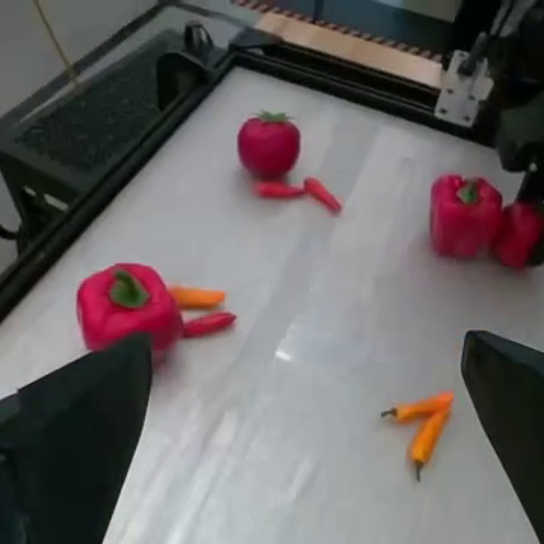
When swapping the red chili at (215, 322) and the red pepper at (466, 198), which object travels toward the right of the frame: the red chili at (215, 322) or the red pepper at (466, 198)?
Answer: The red chili.
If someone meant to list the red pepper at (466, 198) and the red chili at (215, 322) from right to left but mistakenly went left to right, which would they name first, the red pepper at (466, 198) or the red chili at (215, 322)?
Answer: The red chili.
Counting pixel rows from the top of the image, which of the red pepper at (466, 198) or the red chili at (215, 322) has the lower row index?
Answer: The red pepper.
